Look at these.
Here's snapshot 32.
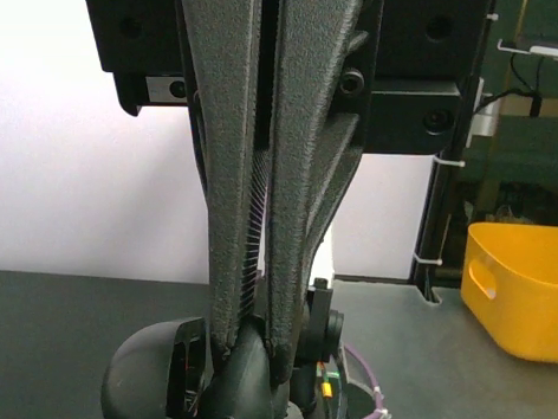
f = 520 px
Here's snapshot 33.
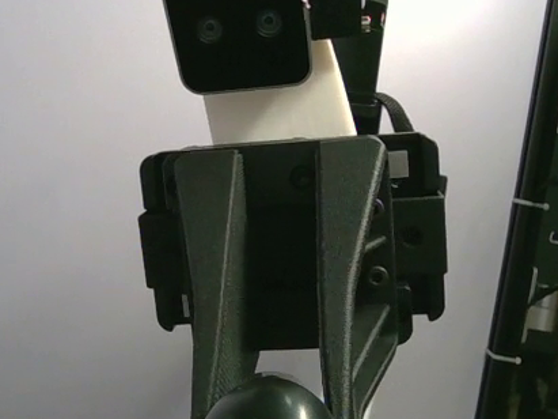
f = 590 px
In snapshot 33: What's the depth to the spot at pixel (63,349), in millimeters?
805

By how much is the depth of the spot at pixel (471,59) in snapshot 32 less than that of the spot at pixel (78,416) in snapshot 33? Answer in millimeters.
674

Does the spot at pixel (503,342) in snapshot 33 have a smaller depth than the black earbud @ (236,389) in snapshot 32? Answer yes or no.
no

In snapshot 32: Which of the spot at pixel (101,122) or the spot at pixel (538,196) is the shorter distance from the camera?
spot at pixel (101,122)

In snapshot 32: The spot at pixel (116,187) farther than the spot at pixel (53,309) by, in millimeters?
103

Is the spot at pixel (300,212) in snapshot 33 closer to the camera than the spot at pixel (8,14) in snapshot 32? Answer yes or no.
yes

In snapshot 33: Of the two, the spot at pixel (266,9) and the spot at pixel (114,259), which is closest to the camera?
spot at pixel (266,9)

